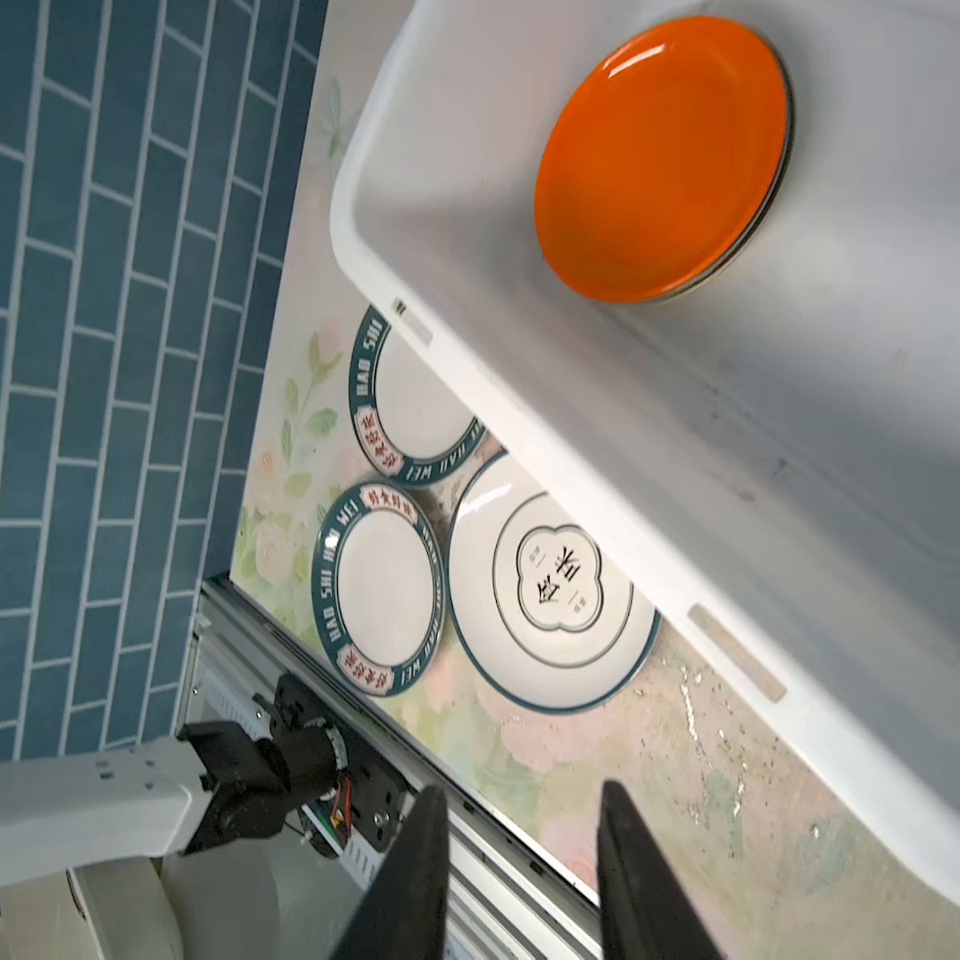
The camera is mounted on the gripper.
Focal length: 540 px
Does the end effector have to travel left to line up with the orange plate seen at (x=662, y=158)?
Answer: nope
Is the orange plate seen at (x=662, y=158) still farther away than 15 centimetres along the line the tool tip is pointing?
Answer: yep
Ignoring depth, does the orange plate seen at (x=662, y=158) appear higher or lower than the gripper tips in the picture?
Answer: The orange plate seen at (x=662, y=158) is higher in the picture.
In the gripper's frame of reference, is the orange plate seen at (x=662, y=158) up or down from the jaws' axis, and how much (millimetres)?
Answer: It's 114 millimetres up in the gripper's frame.
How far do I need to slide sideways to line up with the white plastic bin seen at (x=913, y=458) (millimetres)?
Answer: Around 204 millimetres right.
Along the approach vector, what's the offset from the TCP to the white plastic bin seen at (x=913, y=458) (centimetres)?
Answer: 18.8 centimetres forward.
